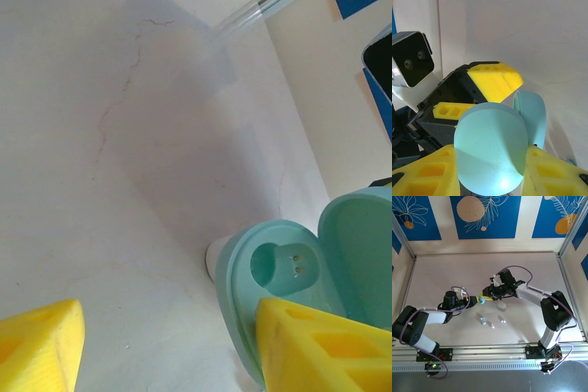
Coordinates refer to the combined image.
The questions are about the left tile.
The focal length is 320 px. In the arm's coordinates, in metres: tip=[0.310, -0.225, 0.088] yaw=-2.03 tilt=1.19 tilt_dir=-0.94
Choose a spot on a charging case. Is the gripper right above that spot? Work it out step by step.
Charging case: pixel (282, 269)
Where the gripper would land: (37, 334)
Gap right in the image: about 0.030 m
Gap up in the image: about 0.015 m
Image right, in the arm's axes = (cos(yaw), sin(yaw)) = (cos(-2.03), sin(-2.03)) = (-0.443, -0.896)
Image up, in the arm's axes = (-sin(yaw), cos(yaw)) = (0.896, -0.443)
Move = gap right * image right + gap up * image up = 0.030 * (-0.443, -0.896) + 0.015 * (0.896, -0.443) = (0.000, -0.034) m
New position = tip + move = (0.310, -0.225) + (0.000, -0.034) = (0.310, -0.259) m
Distance to move = sqrt(0.000^2 + (-0.034)^2) = 0.034 m
Lined up (within 0.02 m)? 0.034 >= 0.02, so no
